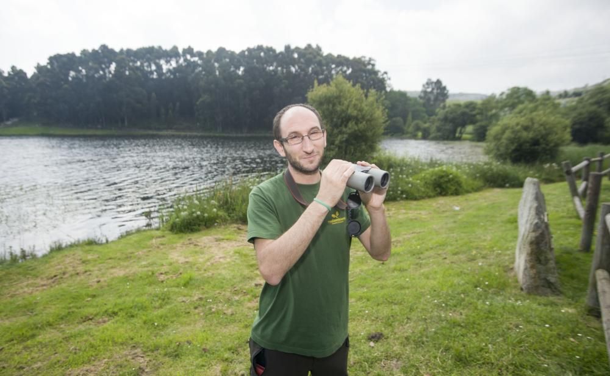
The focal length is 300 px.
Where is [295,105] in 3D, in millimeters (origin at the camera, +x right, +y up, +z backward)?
(-64, 558, -2047)

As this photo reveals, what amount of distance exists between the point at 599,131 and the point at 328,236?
1766 inches

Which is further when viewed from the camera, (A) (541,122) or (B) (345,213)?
(A) (541,122)

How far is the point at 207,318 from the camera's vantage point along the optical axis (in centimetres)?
510

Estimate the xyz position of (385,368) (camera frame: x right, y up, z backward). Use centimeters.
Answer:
(96, -214, -360)

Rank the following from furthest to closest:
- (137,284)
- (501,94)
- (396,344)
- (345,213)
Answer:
1. (501,94)
2. (137,284)
3. (396,344)
4. (345,213)

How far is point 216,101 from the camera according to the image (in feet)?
248

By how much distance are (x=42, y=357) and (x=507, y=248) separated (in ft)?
26.6

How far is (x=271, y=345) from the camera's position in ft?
6.40

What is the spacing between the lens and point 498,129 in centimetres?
2258

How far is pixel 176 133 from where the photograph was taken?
72.5m

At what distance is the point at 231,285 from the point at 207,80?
7916 centimetres

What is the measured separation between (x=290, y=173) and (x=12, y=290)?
7.71m

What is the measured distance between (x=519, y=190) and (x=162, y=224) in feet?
52.8

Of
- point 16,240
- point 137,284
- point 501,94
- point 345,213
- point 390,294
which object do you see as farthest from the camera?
point 501,94

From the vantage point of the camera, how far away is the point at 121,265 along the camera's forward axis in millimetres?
7406

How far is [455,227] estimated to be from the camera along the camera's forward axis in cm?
877

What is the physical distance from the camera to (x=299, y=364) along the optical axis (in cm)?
198

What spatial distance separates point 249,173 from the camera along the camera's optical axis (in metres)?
26.3

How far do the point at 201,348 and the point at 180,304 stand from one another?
1530 millimetres

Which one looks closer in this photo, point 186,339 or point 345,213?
point 345,213

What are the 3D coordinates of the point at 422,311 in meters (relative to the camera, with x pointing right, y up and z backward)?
(1.76, -1.85, -4.54)

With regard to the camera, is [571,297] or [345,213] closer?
[345,213]
